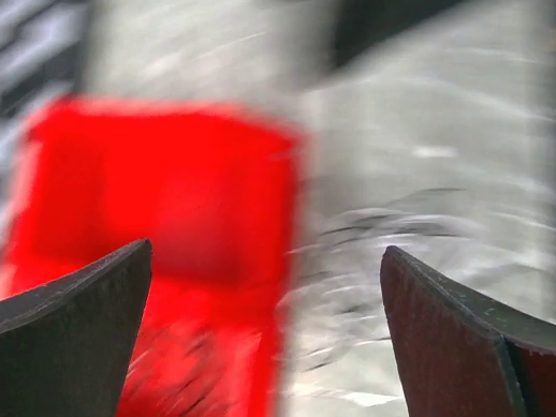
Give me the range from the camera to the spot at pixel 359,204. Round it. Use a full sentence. From the lens, the spot at pixel 359,204 is about 12 in away.
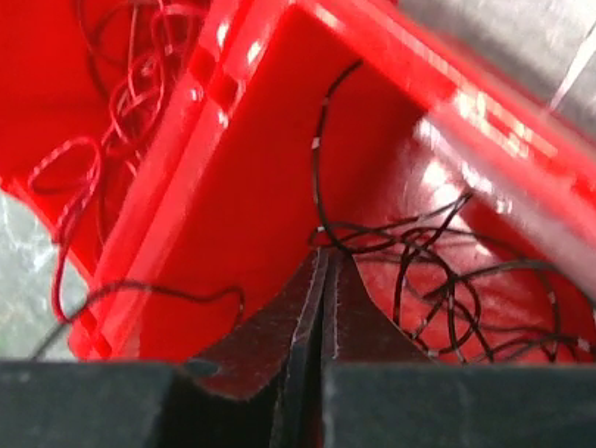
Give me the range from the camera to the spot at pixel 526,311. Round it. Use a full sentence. From the lens, the spot at pixel 526,311 is about 7 in away.
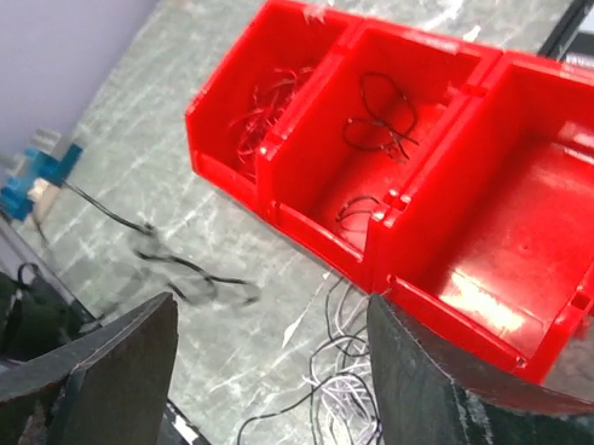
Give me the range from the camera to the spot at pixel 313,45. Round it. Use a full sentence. From the lens, the spot at pixel 313,45 is about 18 in away.
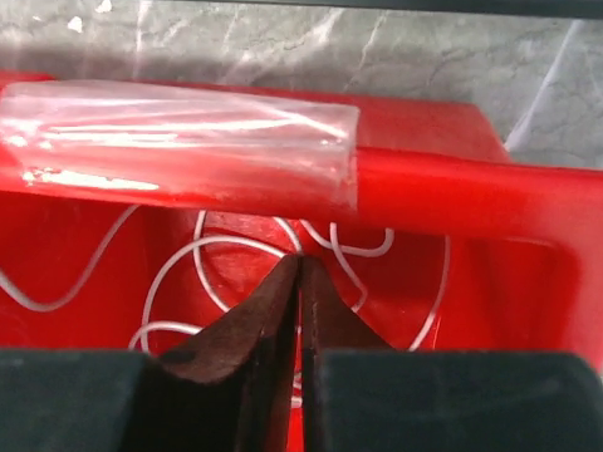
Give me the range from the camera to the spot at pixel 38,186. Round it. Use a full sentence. From the lens, the spot at pixel 38,186 is about 3 in away.
